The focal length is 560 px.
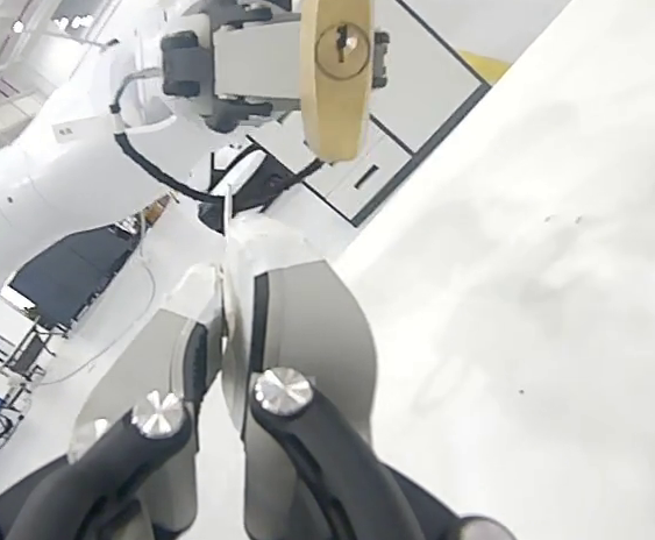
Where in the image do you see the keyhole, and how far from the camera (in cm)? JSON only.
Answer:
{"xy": [341, 45], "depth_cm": 14.2}

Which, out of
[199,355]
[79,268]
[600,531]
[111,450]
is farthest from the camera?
[79,268]

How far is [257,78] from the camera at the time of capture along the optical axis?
164mm

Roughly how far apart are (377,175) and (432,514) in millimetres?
2615

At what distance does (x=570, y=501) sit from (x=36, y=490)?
22.5 centimetres

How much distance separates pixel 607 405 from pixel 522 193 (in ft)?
0.59

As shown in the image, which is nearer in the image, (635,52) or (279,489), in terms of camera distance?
(279,489)

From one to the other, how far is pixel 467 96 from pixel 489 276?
2361mm

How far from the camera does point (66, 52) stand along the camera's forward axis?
5857 millimetres

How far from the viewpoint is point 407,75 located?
2486 mm

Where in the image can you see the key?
[228,239]

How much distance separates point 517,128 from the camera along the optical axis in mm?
463

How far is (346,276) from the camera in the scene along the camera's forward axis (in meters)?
0.54

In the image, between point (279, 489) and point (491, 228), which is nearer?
point (279, 489)

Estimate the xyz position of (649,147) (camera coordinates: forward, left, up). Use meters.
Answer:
(0.337, -0.169, 0.065)

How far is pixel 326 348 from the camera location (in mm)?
97

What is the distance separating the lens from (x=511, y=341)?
1.064 feet

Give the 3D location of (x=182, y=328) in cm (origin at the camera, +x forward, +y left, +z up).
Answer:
(10.1, 2.6, -1.1)

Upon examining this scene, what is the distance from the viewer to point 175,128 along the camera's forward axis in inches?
12.50
